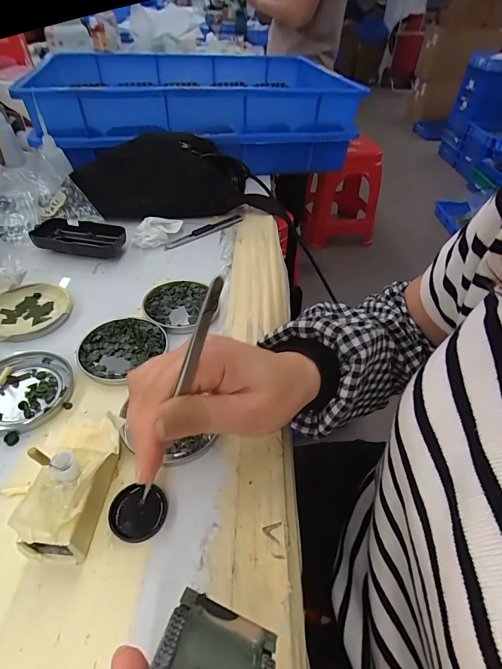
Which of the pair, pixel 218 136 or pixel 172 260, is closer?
pixel 172 260

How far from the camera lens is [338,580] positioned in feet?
1.115

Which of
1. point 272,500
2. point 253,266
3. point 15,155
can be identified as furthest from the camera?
point 15,155

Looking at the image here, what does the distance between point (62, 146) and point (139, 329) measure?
39.5cm

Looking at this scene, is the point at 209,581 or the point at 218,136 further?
the point at 218,136

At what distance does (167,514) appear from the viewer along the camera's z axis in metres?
0.240

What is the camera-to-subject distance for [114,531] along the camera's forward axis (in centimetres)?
22.8

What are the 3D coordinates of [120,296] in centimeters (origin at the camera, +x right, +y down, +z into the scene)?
(-15.8, -4.6, 43.8)

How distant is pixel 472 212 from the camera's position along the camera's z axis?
2245 mm

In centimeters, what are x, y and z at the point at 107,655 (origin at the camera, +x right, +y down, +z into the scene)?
(-7.5, 16.8, 19.0)

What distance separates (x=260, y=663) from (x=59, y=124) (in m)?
0.664

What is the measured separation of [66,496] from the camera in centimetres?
21.4

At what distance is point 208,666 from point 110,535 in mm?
120

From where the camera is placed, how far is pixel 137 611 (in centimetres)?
20.4

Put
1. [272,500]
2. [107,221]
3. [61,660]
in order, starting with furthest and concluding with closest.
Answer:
[107,221], [272,500], [61,660]

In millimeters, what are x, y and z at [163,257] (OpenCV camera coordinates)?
(-113, -99, 463)

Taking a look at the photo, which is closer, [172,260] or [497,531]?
[497,531]

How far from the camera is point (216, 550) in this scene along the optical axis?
228 mm

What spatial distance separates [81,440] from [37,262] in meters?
0.288

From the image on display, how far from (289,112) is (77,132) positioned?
0.339 meters

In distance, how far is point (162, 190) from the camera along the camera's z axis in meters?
0.511

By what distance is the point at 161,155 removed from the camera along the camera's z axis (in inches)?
19.65

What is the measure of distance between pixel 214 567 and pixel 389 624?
133 millimetres
